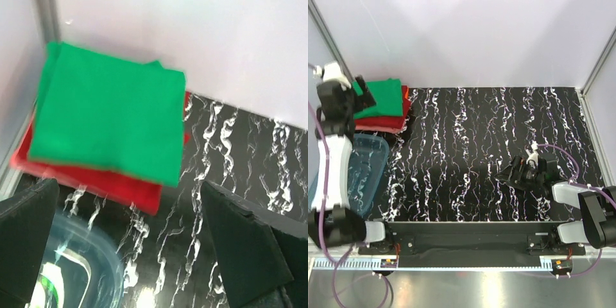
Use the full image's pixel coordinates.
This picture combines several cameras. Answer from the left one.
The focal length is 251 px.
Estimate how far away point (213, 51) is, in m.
0.467
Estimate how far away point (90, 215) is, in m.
0.447
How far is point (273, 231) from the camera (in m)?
0.078
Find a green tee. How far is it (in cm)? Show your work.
Position in the image: (109, 129)
Edge pixels: (36, 99), (183, 126)
Span in pixels = sqrt((183 - 36)^2 + (126 - 99)^2) = 149 px
True span ≈ 22.7 cm
Distance = focal length * true span / span in pixels = 251 * 22.7 / 149 = 38.2 cm
